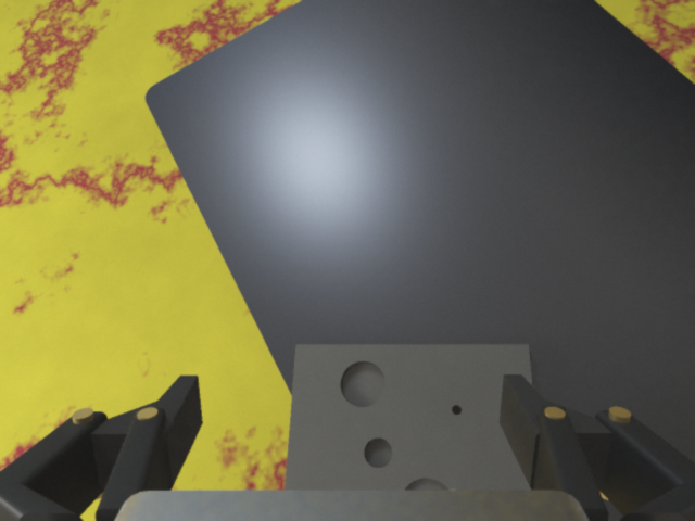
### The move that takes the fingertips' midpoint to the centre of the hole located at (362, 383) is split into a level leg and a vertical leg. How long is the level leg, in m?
0.033 m.

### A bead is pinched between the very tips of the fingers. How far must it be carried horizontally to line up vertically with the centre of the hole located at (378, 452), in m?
0.013 m.

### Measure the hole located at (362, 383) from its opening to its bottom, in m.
0.006 m.

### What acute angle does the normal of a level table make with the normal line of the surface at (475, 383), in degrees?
0°.

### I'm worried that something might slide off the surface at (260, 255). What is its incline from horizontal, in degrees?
0°.

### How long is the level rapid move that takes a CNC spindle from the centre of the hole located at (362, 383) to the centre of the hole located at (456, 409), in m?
0.051 m.

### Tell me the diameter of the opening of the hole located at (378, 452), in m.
0.015 m.

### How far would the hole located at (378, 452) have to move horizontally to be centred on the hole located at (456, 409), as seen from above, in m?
0.046 m.

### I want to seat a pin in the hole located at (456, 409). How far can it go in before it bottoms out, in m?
0.005 m.

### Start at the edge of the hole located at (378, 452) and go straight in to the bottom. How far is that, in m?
0.006 m.

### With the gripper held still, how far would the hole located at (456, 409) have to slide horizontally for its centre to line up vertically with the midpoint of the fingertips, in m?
0.034 m.

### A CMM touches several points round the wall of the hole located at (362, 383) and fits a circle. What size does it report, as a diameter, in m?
0.025 m.

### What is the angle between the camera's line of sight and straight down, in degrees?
25°.

